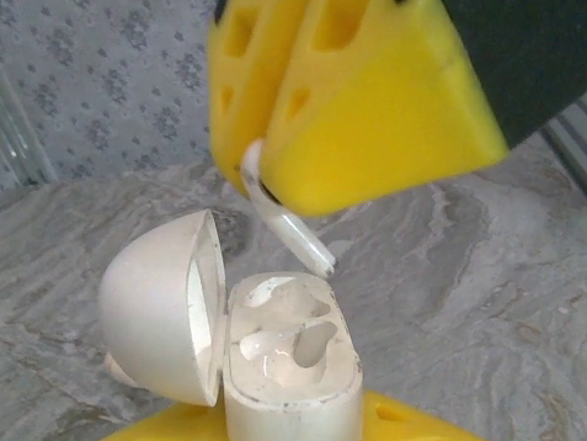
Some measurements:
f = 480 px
| estimated depth of the charging case near column 292, row 407 | 6 centimetres |
| estimated depth of the point at column 326, row 346 | 7 centimetres |
| estimated depth of the point at column 278, row 256 | 41 centimetres |
| estimated depth of the point at column 244, row 27 | 8 centimetres |
| estimated depth of the point at column 451, row 153 | 7 centimetres |
| estimated depth of the point at column 470, row 394 | 26 centimetres |
| closest between the point at column 170, row 72 and the point at column 389, row 382 | the point at column 389, row 382 |
